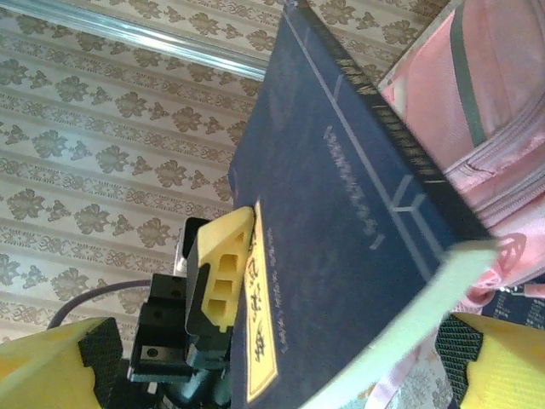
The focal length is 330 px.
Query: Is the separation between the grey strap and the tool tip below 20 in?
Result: Yep
